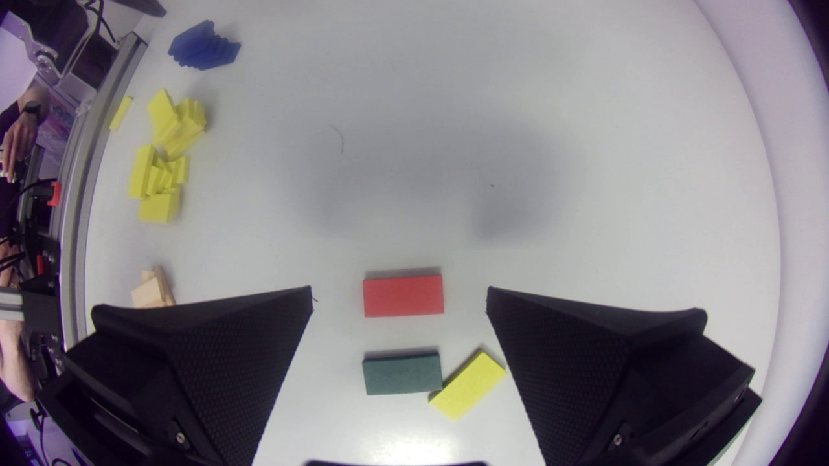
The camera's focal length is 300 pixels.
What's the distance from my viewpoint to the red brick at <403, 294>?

Approximately 15.1 centimeters.

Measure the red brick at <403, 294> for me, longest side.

Somewhere around 4.1 centimeters.

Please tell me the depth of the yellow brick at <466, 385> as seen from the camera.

Close to 13.9 centimeters.

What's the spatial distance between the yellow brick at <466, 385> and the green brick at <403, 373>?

About 3.5 centimeters apart.

